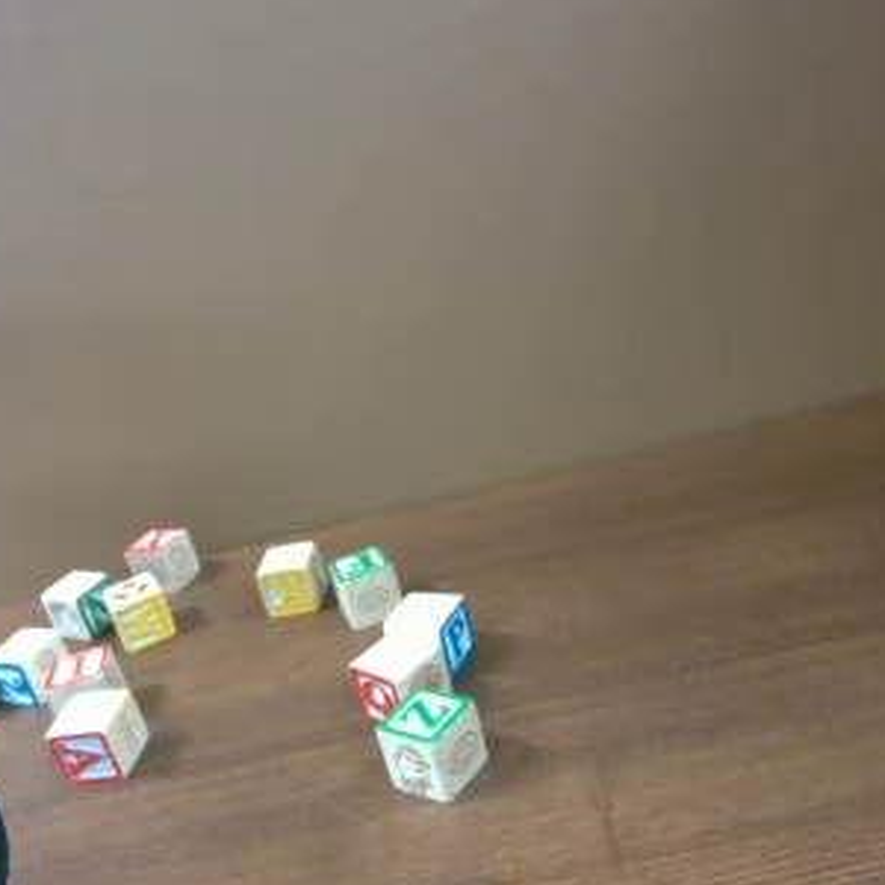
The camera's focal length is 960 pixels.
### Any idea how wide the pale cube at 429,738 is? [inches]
1.8in

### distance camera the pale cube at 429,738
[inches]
14.6in

